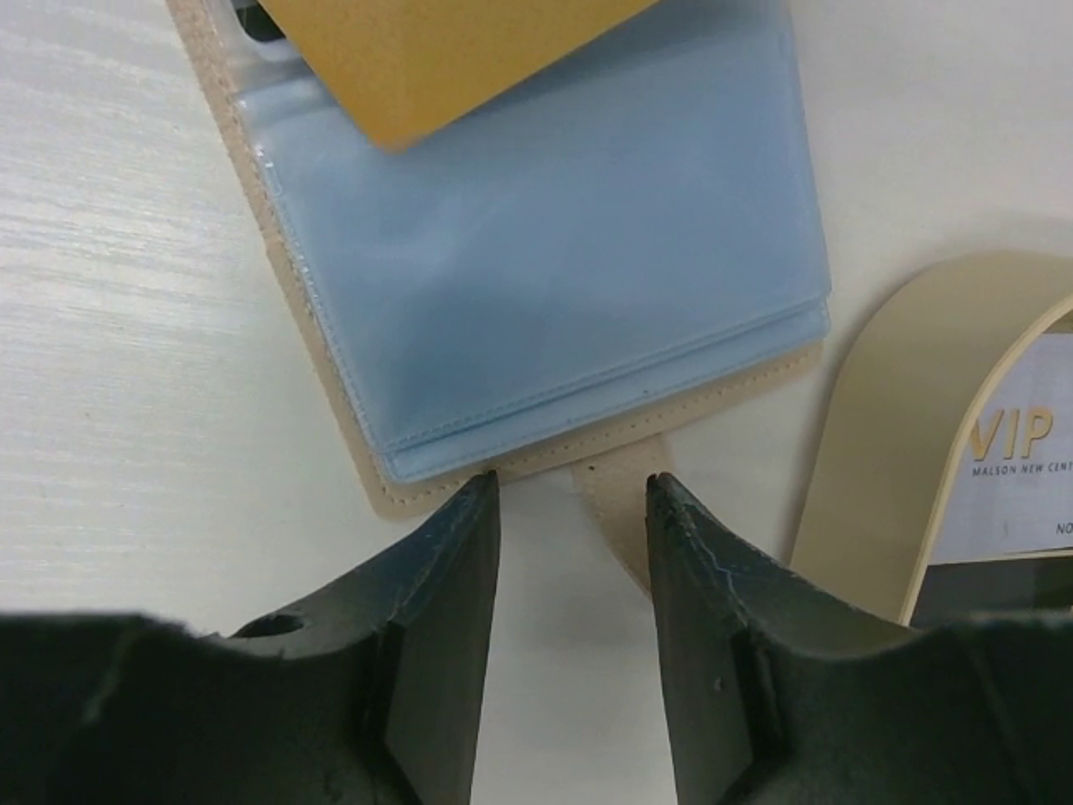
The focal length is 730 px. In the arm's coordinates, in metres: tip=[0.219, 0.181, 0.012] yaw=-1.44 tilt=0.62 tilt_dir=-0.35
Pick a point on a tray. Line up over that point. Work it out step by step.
Tray: pixel (894, 418)
Where the gripper would land: (560, 472)
Error right in the image ~ 0.061 m
Error up in the image ~ 0.015 m
Image right, in the arm's axes = (cos(yaw), sin(yaw)) = (cos(-1.44), sin(-1.44)) = (0.130, -0.991)
Image up, in the arm's axes = (-sin(yaw), cos(yaw)) = (0.991, 0.130)
Move = error right * image right + error up * image up = 0.061 * (0.130, -0.991) + 0.015 * (0.991, 0.130) = (0.023, -0.059) m
Goal = tip + move = (0.219, 0.181) + (0.023, -0.059) = (0.242, 0.122) m
Distance to move = sqrt(0.023**2 + (-0.059)**2) = 0.063 m
Lined up already (within 0.02 m)? 0.063 >= 0.02, so no
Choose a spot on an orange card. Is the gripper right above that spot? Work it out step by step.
Orange card: pixel (426, 49)
Where the gripper would land: (560, 472)
Error right in the image ~ -0.025 m
Error up in the image ~ 0.080 m
Image right, in the arm's axes = (cos(yaw), sin(yaw)) = (cos(-1.44), sin(-1.44)) = (0.130, -0.991)
Image up, in the arm's axes = (-sin(yaw), cos(yaw)) = (0.991, 0.130)
Move = error right * image right + error up * image up = -0.025 * (0.130, -0.991) + 0.080 * (0.991, 0.130) = (0.076, 0.035) m
Goal = tip + move = (0.219, 0.181) + (0.076, 0.035) = (0.295, 0.216) m
Distance to move = sqrt(0.076**2 + 0.035**2) = 0.084 m
Lined up (within 0.02 m)? 0.084 >= 0.02, so no
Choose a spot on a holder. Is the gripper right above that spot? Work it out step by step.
Holder: pixel (540, 252)
Where the gripper would land: (560, 472)
Error right in the image ~ -0.006 m
Error up in the image ~ 0.048 m
Image right, in the arm's axes = (cos(yaw), sin(yaw)) = (cos(-1.44), sin(-1.44)) = (0.130, -0.991)
Image up, in the arm's axes = (-sin(yaw), cos(yaw)) = (0.991, 0.130)
Move = error right * image right + error up * image up = -0.006 * (0.130, -0.991) + 0.048 * (0.991, 0.130) = (0.047, 0.012) m
Goal = tip + move = (0.219, 0.181) + (0.047, 0.012) = (0.266, 0.193) m
Distance to move = sqrt(0.047**2 + 0.012**2) = 0.049 m
Lined up (within 0.02 m)? 0.049 >= 0.02, so no
